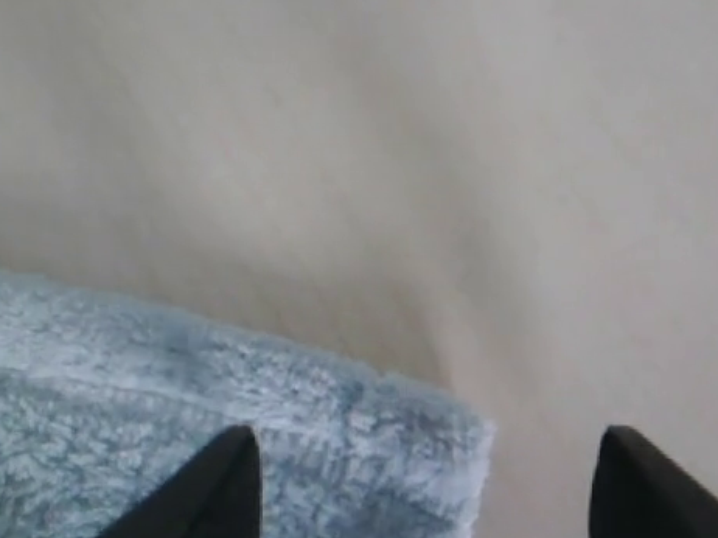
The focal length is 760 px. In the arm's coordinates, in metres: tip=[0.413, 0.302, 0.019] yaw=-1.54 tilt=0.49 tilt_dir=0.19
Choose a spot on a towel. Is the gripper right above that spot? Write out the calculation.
Towel: at (80, 395)
Where the gripper would land: (434, 472)
Offset right in the image ≈ -0.056 m
Offset up in the image ≈ 0.013 m
Image right, in the arm's axes = (cos(yaw), sin(yaw)) = (cos(-1.54), sin(-1.54)) = (0.031, -1.000)
Image up, in the arm's axes = (-sin(yaw), cos(yaw)) = (1.000, 0.031)
Move = offset right * image right + offset up * image up = -0.056 * (0.031, -1.000) + 0.013 * (1.000, 0.031) = (0.011, 0.056) m
Goal = tip + move = (0.413, 0.302) + (0.011, 0.056) = (0.424, 0.358) m
Distance to move = sqrt(0.011^2 + 0.056^2) = 0.057 m
Lined up (within 0.02 m)? 0.057 >= 0.02, so no
